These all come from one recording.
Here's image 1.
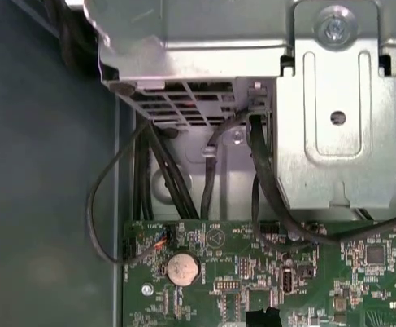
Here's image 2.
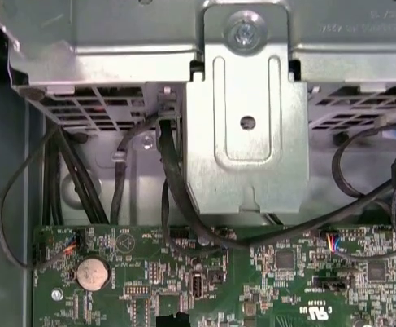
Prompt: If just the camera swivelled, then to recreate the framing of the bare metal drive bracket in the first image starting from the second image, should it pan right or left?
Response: left

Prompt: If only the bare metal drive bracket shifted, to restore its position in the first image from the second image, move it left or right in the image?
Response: right

